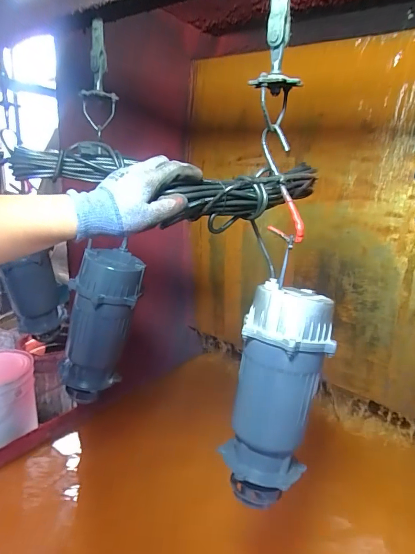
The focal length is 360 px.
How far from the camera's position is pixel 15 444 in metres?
1.366

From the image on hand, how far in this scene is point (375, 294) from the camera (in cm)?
120.7

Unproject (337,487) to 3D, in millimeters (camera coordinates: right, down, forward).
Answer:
(429, 692, 1192)

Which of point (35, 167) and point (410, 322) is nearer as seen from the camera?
point (35, 167)

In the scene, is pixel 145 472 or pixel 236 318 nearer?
pixel 145 472

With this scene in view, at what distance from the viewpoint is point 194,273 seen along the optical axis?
176.9cm

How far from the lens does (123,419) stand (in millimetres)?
1438

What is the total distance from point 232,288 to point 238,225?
0.330m

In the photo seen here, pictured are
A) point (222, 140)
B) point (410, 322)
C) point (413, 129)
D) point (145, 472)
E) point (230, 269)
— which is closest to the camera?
point (413, 129)

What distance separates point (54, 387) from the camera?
66.40 inches

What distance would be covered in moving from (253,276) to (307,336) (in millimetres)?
1046

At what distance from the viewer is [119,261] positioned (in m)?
0.845

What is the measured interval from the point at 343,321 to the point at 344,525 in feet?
2.072

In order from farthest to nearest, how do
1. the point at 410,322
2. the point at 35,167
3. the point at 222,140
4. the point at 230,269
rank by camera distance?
the point at 230,269, the point at 222,140, the point at 410,322, the point at 35,167

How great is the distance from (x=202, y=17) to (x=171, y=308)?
125.5 centimetres

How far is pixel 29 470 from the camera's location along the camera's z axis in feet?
4.493

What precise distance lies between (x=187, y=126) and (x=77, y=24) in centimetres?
80.6

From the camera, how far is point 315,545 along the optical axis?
1077 mm

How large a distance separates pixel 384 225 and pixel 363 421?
34.35 inches

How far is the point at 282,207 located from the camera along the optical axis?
1.253 metres

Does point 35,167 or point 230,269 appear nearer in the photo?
point 35,167

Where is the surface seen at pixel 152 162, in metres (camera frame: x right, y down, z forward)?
(-0.072, -0.153, 0.488)

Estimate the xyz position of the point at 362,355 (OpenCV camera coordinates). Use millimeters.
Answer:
(564, 283, 1294)
